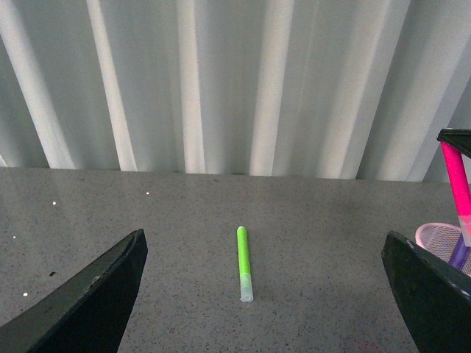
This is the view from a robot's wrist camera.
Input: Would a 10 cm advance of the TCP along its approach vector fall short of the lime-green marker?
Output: yes
